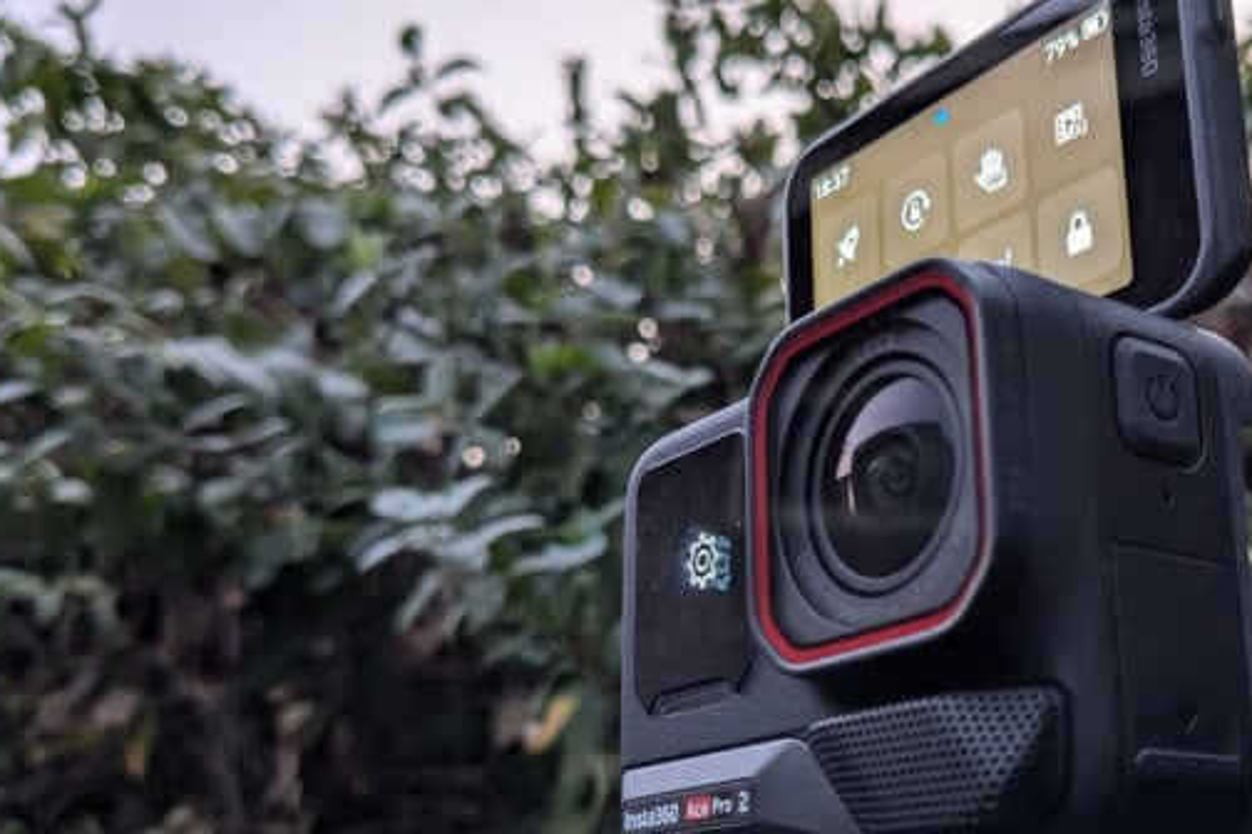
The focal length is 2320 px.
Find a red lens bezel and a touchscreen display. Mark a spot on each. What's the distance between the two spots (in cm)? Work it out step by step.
Red lens bezel: pixel (761, 470), depth ≈ 23.7 cm
Touchscreen display: pixel (992, 174), depth ≈ 25.7 cm
Gap in the image plane ≈ 4.1 cm
Depth gap = 25.7 - 23.7 = 2.0 cm
Straight-line distance = sqrt(gap in the image plane^2 + depth gap^2) = sqrt(4.1^2 + 2.0^2) = 4.6 cm
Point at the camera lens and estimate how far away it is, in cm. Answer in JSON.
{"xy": [888, 475], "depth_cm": 23.1}
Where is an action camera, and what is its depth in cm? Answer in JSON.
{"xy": [945, 596], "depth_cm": 21.6}
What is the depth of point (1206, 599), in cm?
22.9
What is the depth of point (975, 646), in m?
0.220
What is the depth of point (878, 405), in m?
0.233
